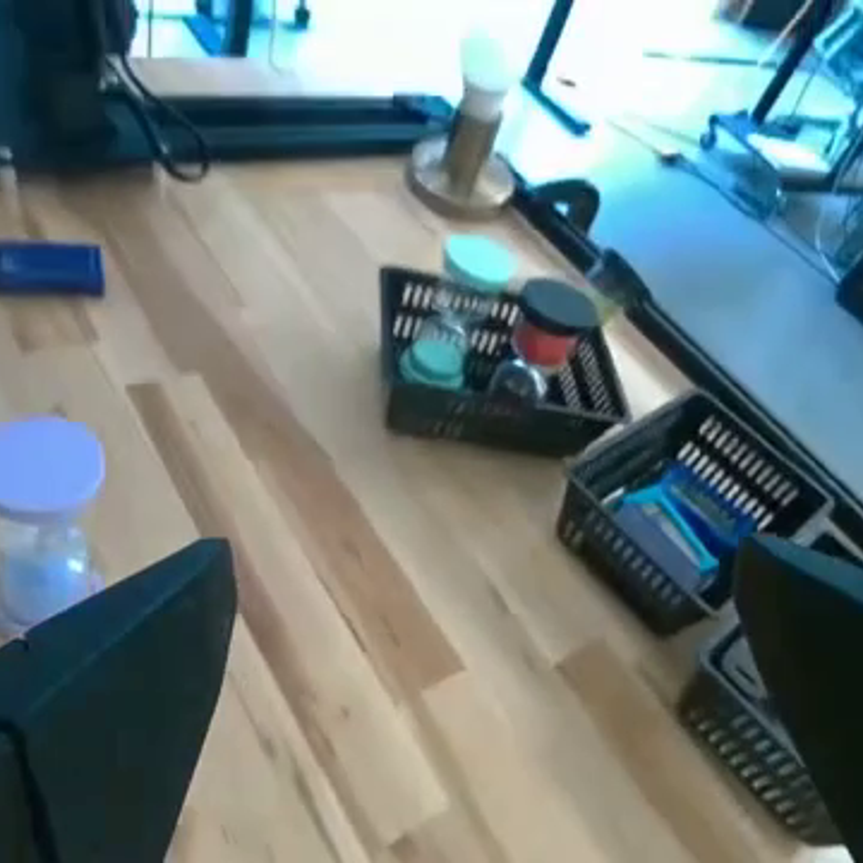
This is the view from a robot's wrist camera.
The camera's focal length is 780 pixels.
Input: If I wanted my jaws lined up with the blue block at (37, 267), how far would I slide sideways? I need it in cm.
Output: 24.7 centimeters to the left
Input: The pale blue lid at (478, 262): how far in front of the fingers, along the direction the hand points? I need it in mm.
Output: 365 millimeters
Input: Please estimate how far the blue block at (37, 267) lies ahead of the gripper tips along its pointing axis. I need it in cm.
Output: 37.1 centimeters
